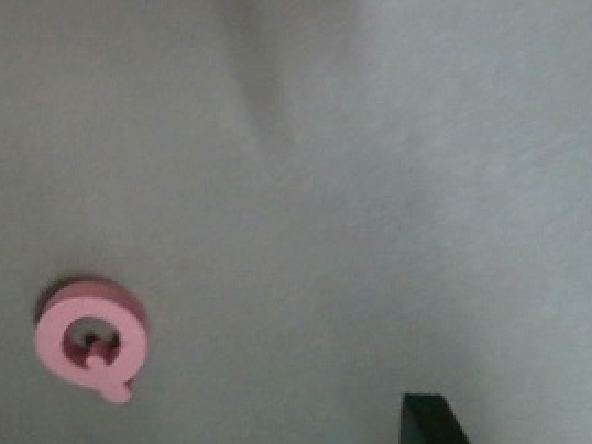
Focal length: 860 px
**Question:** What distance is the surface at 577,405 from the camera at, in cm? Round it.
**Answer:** 28 centimeters

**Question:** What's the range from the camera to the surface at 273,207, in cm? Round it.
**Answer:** 24 centimeters

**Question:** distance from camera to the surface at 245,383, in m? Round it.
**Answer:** 0.27 meters

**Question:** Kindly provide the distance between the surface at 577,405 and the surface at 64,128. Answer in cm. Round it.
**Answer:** 17 centimeters

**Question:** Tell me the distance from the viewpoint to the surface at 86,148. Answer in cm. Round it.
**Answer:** 23 centimeters

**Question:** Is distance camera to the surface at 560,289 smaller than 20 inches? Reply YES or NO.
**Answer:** YES

